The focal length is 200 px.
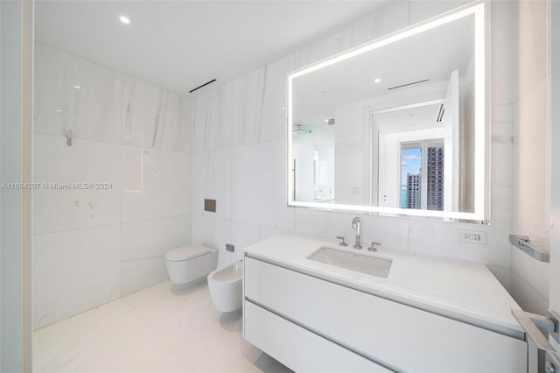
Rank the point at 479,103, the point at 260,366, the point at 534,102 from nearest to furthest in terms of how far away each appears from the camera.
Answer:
the point at 534,102
the point at 479,103
the point at 260,366

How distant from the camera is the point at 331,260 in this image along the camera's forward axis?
57.4 inches

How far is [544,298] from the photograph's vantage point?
0.78m

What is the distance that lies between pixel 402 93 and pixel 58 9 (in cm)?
239

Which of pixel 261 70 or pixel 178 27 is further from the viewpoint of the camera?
pixel 261 70

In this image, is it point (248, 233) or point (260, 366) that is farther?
point (248, 233)

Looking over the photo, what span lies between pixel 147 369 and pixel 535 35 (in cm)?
277

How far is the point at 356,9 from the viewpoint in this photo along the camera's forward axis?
1351mm

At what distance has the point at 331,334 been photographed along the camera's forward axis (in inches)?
40.8

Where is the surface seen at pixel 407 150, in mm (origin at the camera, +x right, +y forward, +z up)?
(864, 1362, 246)

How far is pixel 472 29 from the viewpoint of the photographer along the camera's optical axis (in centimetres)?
114

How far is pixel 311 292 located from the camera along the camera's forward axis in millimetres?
1099

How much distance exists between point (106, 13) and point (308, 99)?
1.57 m

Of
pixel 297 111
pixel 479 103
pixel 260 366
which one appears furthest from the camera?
pixel 297 111

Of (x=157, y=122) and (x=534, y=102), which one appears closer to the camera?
(x=534, y=102)

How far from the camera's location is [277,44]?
1701 mm

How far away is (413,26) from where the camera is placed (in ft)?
4.19

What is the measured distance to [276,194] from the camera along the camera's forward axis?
1.91 metres

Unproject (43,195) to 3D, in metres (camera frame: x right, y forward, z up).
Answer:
(-1.98, 1.68, -0.08)

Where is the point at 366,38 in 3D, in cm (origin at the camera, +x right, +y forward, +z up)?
(62, 144, 106)

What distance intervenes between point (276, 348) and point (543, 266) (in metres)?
1.35

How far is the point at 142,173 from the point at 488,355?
2.89 m

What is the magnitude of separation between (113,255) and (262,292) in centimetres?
178
